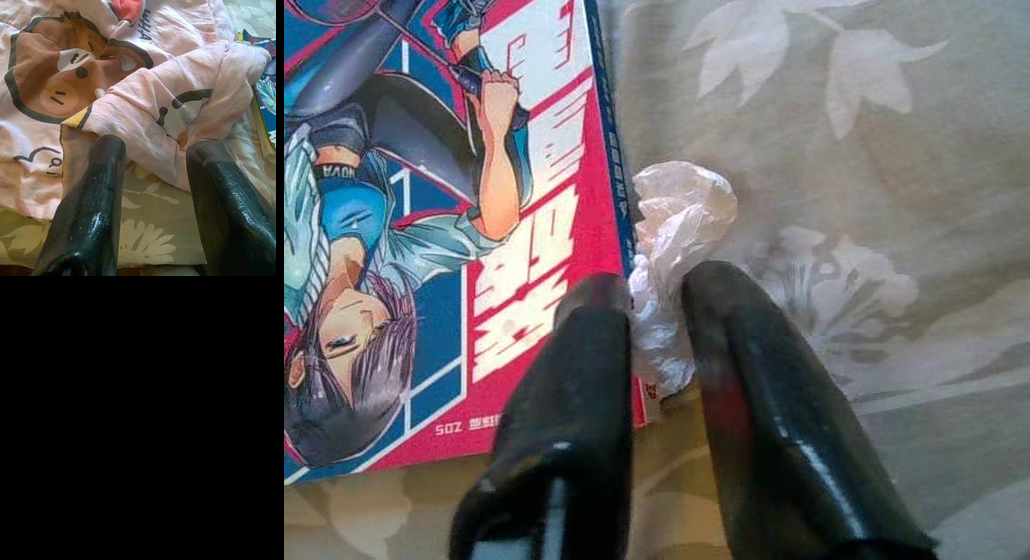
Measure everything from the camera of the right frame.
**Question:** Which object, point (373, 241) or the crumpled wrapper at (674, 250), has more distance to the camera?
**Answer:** Point (373, 241).

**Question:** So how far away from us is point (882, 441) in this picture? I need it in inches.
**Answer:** 4.4 in.

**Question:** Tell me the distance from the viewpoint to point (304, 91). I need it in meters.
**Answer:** 0.176 m.

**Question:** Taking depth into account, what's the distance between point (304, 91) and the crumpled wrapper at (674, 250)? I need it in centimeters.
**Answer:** 16.1 cm.

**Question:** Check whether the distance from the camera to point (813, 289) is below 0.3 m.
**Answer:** Yes.

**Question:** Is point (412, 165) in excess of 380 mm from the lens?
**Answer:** No.

